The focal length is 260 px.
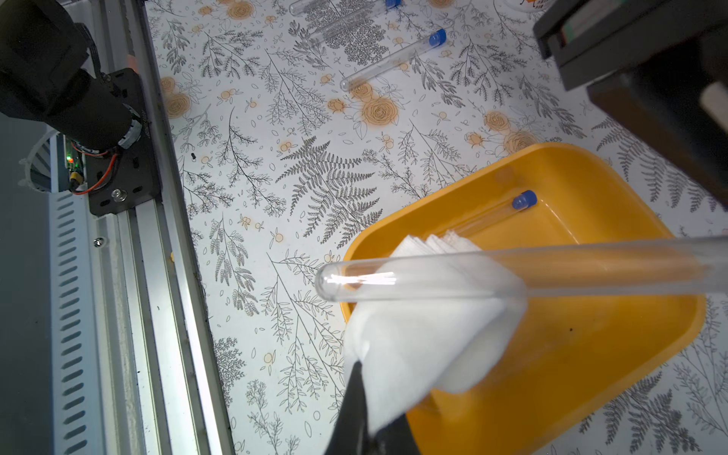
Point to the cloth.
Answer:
[426, 334]

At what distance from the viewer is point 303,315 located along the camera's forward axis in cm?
24.2

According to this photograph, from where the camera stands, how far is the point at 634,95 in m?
0.074

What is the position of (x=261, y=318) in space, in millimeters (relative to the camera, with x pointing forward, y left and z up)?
(242, 101, -79)

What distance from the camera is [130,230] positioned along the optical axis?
10.94 inches

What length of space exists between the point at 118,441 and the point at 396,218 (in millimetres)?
289

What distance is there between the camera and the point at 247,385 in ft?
0.735

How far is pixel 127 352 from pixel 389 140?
33.0 cm

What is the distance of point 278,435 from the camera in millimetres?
212

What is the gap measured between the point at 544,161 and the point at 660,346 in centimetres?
15.0

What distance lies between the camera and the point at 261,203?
0.923ft

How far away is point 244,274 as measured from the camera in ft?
0.841

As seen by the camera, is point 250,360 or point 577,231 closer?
point 250,360

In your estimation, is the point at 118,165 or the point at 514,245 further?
the point at 118,165

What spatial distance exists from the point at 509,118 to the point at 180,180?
0.396 meters

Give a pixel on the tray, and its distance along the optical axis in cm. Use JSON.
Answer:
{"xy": [590, 374], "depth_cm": 18.1}

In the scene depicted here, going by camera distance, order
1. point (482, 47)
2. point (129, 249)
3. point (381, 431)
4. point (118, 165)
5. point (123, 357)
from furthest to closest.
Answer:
point (482, 47) → point (118, 165) → point (129, 249) → point (123, 357) → point (381, 431)

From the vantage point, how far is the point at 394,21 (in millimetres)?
370

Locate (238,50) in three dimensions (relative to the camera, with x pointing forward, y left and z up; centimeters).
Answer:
(36.0, 18.3, 23.6)
